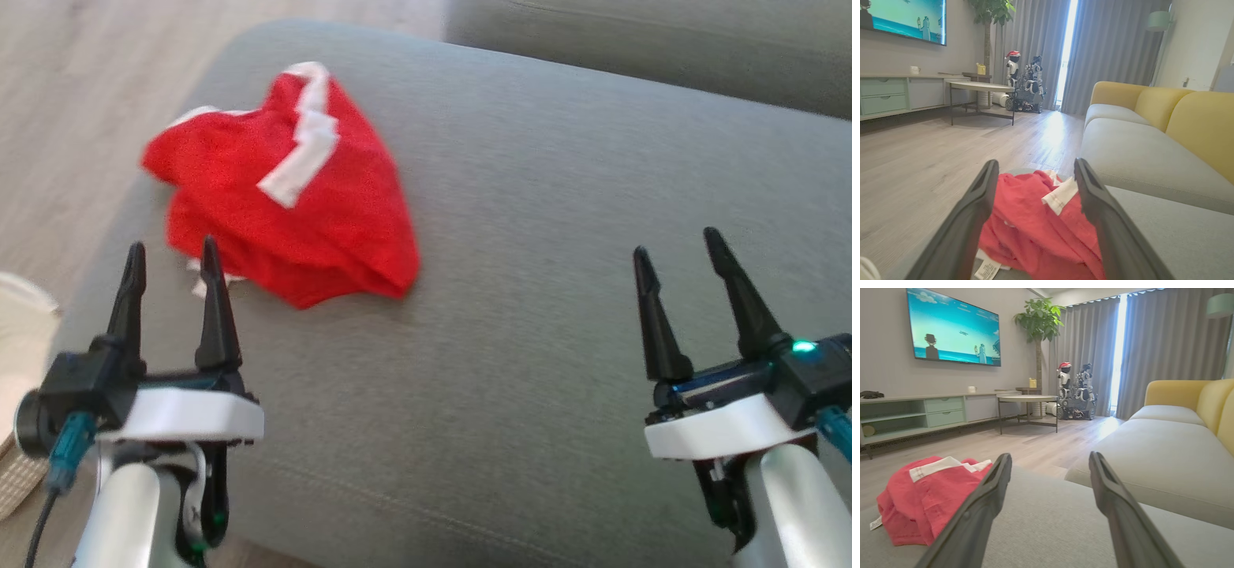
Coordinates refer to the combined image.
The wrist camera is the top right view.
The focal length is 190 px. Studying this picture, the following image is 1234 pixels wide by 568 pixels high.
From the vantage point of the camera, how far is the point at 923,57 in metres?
2.25

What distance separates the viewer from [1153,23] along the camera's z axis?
279.8 centimetres

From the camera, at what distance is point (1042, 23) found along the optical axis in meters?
3.60

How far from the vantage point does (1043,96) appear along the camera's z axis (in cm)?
352.9

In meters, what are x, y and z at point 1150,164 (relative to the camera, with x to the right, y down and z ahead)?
(0.387, 0.093, 0.729)

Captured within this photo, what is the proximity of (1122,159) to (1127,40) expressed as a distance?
3.36 m

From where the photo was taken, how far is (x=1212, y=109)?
103.5cm

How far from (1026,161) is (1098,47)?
2937 mm

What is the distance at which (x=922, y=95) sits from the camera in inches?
77.44

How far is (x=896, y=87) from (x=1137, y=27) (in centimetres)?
362.7

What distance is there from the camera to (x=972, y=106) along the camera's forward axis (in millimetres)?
3078

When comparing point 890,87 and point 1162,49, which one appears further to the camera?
point 1162,49

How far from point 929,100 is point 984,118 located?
694mm

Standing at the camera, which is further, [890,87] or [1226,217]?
[890,87]

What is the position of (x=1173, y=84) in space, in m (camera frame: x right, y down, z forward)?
(1.557, -0.692, 2.433)

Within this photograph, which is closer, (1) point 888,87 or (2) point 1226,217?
(2) point 1226,217

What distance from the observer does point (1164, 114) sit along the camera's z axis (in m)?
1.66
